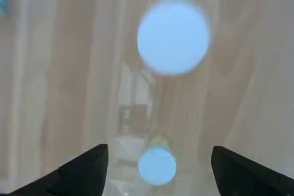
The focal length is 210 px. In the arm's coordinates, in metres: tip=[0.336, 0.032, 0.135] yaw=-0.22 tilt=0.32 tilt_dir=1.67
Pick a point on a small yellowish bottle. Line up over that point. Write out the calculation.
Small yellowish bottle: at (158, 165)
Going straight down, the gripper lands at: (161, 145)
Error right in the picture ≈ -0.003 m
Error up in the picture ≈ -0.014 m
Picture right, in the arm's axes = (cos(yaw), sin(yaw)) = (cos(-0.22), sin(-0.22)) = (0.976, -0.218)
Picture up, in the arm's axes = (-sin(yaw), cos(yaw)) = (0.218, 0.976)
Move = error right · picture right + error up · picture up = -0.003 · (0.976, -0.218) + (-0.014) · (0.218, 0.976) = (-0.006, -0.013) m
New position = tip + move = (0.336, 0.032) + (-0.006, -0.013) = (0.330, 0.019) m
Length of the move = √((-0.006)² + (-0.013)²) = 0.014 m
Lined up to begin with (within 0.02 m)? 0.014 < 0.02, so yes
